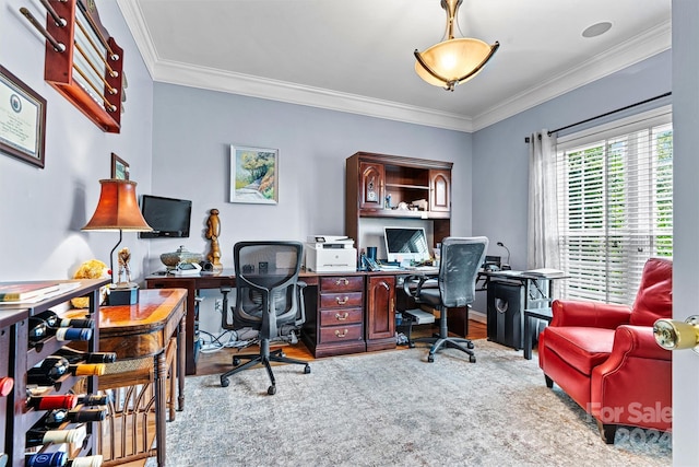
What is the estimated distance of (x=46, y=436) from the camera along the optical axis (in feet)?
2.30

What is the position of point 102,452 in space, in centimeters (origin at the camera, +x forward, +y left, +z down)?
(147, 110, 97)

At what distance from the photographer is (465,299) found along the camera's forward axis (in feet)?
9.98

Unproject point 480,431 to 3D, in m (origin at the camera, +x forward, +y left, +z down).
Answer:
(1.83, -0.72, 1.09)

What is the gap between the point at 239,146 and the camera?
3373mm

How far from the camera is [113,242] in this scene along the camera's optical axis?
81.4 inches

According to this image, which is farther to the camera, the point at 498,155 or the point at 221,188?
the point at 498,155

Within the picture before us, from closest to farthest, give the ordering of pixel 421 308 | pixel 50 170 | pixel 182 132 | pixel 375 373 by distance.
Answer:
pixel 50 170 → pixel 375 373 → pixel 182 132 → pixel 421 308

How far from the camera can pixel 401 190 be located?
4059mm

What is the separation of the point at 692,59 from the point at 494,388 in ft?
7.60

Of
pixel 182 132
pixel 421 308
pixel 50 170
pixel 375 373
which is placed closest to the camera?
pixel 50 170

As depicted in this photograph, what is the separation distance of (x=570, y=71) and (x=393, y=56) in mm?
1751

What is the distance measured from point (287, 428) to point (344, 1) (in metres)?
2.75

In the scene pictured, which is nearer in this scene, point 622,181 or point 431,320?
point 622,181

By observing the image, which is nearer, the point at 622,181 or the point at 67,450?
the point at 67,450

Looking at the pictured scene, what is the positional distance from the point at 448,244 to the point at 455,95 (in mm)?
1961

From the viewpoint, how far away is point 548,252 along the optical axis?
10.9 ft

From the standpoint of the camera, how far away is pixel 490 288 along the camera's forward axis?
136 inches

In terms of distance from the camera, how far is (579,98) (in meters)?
3.20

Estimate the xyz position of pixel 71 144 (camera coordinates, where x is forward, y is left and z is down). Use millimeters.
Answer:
(1525, 1280, -407)

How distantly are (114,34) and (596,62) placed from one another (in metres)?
3.83

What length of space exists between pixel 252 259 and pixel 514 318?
247 cm

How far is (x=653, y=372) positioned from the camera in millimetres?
1642
